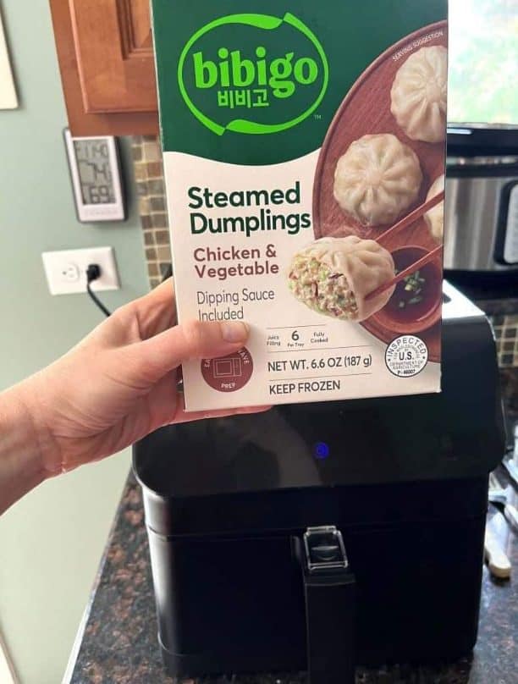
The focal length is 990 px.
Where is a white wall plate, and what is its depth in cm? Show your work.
Position in the image: (76, 267)
Endpoints: (45, 271), (116, 268)
Size in the image = sqrt((116 - 45)**2 + (271 - 268)**2) = 71 px
True size ~ 11.3 cm
Distance = focal length * true size / size in the image = 990 * 11.3 / 71 = 157.6 cm
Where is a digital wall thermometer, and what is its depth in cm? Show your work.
Position in the image: (96, 178)
Endpoints: (86, 137), (105, 220)
Size in the image = sqrt((105 - 86)**2 + (220 - 137)**2) = 85 px
True size ~ 13.0 cm
Distance = focal length * true size / size in the image = 990 * 13.0 / 85 = 151.4 cm
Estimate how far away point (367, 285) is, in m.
0.90
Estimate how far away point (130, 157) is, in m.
1.52
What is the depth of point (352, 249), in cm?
89.5
